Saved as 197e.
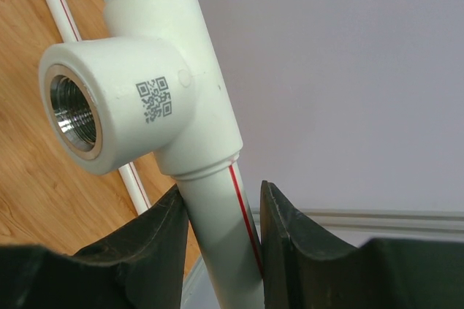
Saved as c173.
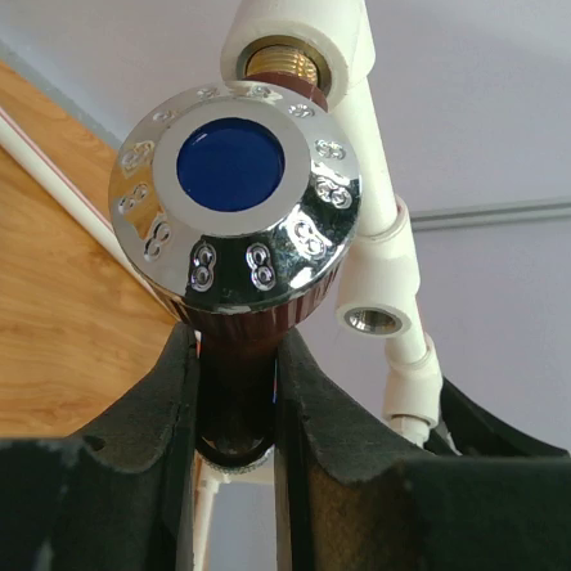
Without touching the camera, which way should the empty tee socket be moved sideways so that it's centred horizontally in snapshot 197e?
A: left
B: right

B

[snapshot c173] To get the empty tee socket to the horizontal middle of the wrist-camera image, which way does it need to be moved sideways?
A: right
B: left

B

